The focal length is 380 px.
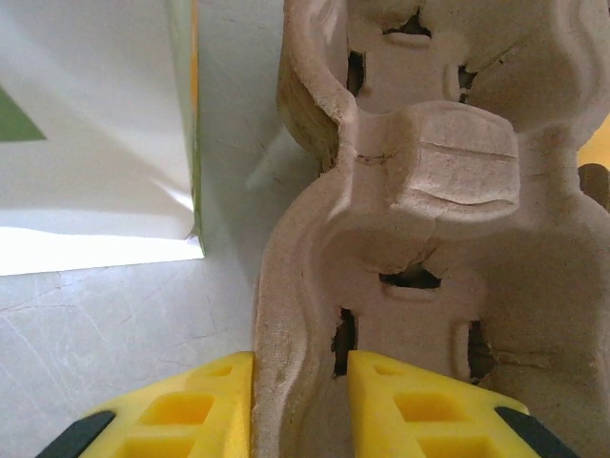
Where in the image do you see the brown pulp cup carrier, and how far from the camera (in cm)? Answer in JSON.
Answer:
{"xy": [429, 239], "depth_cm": 11.3}

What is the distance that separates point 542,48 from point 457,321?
9.7cm

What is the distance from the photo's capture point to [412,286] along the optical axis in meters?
0.134

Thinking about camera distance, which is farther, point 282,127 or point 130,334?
point 282,127

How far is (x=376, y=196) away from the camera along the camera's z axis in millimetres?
100

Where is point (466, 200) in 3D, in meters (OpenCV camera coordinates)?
(0.045, -0.008, 0.100)

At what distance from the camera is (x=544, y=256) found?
105 millimetres

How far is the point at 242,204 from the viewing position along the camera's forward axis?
0.166 meters

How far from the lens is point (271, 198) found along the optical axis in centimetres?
16.9

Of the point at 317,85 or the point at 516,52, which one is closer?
the point at 317,85

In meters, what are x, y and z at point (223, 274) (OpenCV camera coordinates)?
(-0.032, 0.018, 0.157)

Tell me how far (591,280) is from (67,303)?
174 mm

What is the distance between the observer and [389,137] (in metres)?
0.101

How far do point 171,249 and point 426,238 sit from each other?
0.092 metres

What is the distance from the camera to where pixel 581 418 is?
94mm

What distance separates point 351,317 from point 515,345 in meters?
0.051

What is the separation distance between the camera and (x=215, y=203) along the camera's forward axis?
6.44 inches

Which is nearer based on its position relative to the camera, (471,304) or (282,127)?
(471,304)
